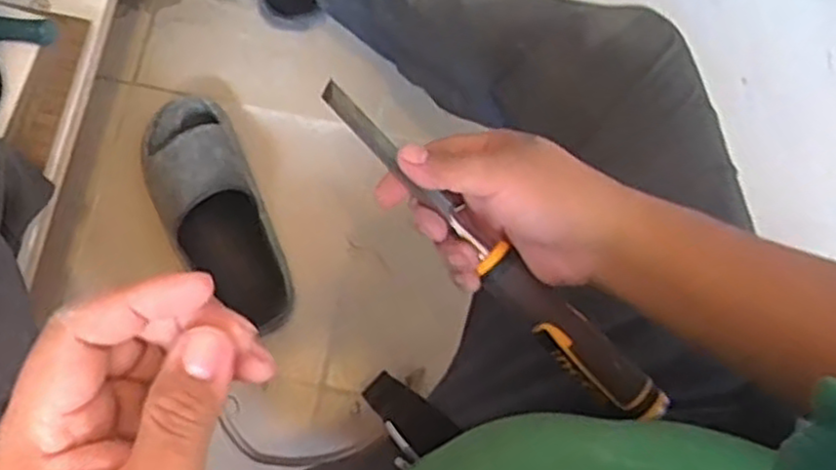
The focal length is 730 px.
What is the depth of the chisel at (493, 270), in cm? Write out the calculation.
Edge pixels: (322, 97), (658, 418)
True size ≈ 27.7 cm
Size in the image = √((658 - 322)² + (418 - 97)²) = 465 px
Distance from the camera = focal length × true size / size in the image = 730 × 27.7 / 465 = 43.5 cm
